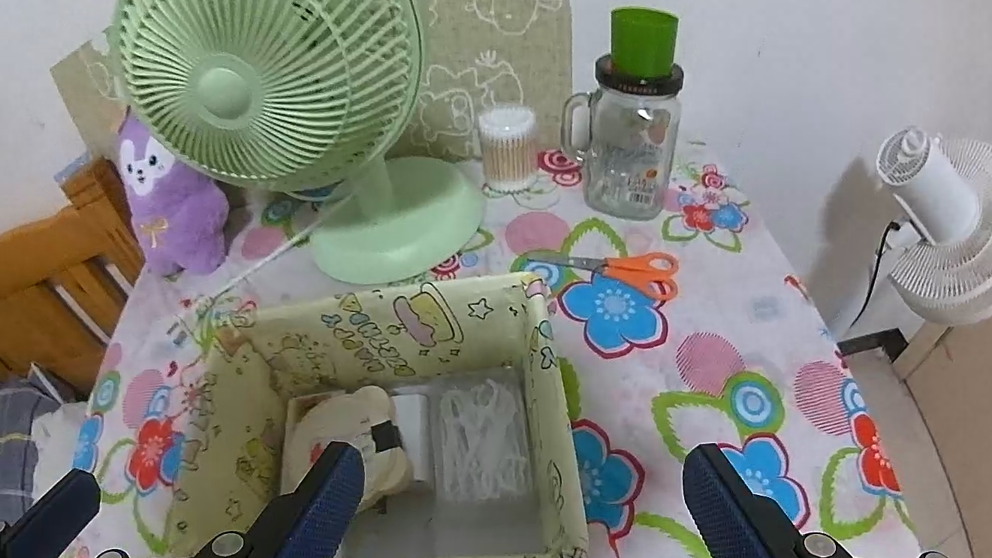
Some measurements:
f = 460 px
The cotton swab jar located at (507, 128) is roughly 2.0 inches across.
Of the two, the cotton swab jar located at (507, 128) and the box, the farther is the cotton swab jar.
